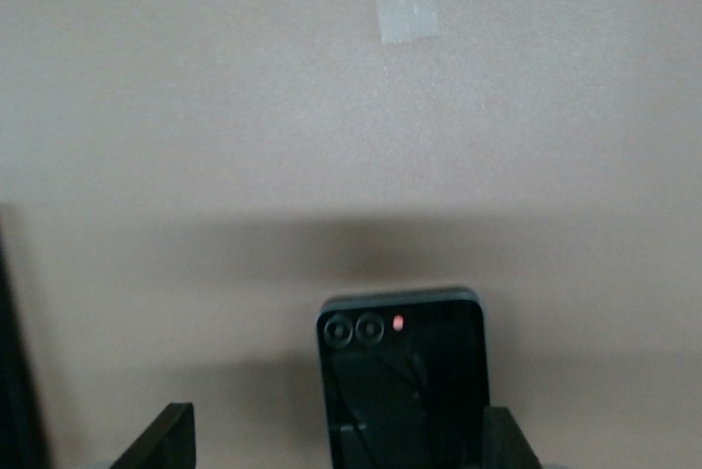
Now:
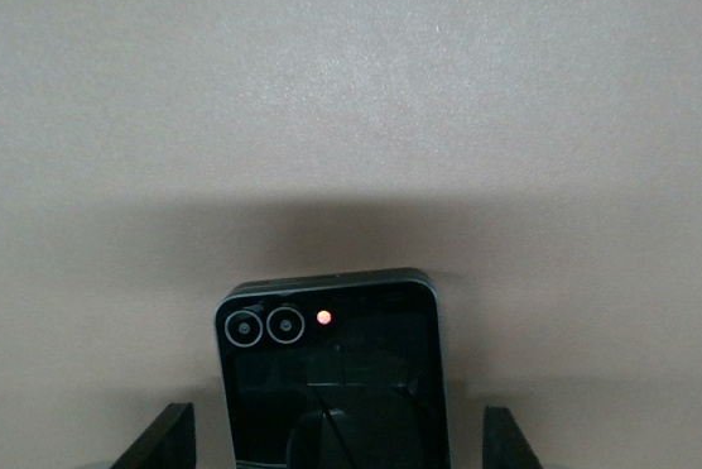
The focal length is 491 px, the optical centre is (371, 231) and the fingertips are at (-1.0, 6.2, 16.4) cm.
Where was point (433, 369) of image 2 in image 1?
[479, 362]
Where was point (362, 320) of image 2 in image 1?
[427, 326]
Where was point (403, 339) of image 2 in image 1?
[457, 340]
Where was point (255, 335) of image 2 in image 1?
[347, 337]
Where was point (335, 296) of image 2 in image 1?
[406, 309]
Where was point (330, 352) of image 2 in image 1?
[402, 349]
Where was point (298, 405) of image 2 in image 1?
[378, 387]
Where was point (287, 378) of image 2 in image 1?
[370, 368]
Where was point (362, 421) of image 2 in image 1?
[425, 400]
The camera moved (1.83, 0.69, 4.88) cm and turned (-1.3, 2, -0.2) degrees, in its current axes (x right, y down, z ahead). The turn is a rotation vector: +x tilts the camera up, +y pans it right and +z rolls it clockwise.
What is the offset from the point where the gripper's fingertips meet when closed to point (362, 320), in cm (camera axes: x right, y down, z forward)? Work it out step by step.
In image 1: (427, 326)
Lens distortion: small
With the camera's turn undone = (427, 326) rotated by (1.3, -2, 0.2) degrees = (409, 314)
Parallax in x = 409 - 362 = 47 px
Pixels from centre = 409 - 371 = 38 px
Depth = (focal length * move right - pixels from centre * move ahead) / parallax = (491 * 1.83 - 38 * 4.88) / 47 = (898.53 - 185.44) / 47 = 713.09 / 47 = 15.2 cm
Right of the camera = (x - centre x) * depth / focal length = (362 - 371) * 15.2 / 491 = -0.3 cm
Down from the camera = (y - centre y) * depth / focal length = (320 - 231) * 15.2 / 491 = 2.8 cm
From the fingertips = (right, down, depth) - fingertips = (-0.3, 2.8, 15.2) - (-1.0, 6.2, 16.4) = (0.7, -3.4, -1.2) cm
Would the fingertips close on that exact spot? no
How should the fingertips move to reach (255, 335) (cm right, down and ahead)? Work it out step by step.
In image 1: (347, 337)
Lens distortion: small
With the camera's turn undone = (347, 337) rotated by (1.3, -2, 0.2) degrees = (330, 326)
Parallax in x = 330 - 255 = 75 px
Pixels from centre = 330 - 371 = -41 px
Depth = (focal length * move right - pixels from centre * move ahead) / parallax = (491 * 1.83 - (-41) * 4.88) / 75 = (898.53 - (-200.08)) / 75 = 1098.61 / 75 = 14.6 cm
Right of the camera = (x - centre x) * depth / focal length = (255 - 371) * 14.6 / 491 = -3.4 cm
Down from the camera = (y - centre y) * depth / focal length = (335 - 231) * 14.6 / 491 = 3.1 cm
From the fingertips = (right, down, depth) - fingertips = (-3.4, 3.1, 14.6) - (-1.0, 6.2, 16.4) = (-2.4, -3.1, -1.8) cm
Would the fingertips close on that exact spot? no
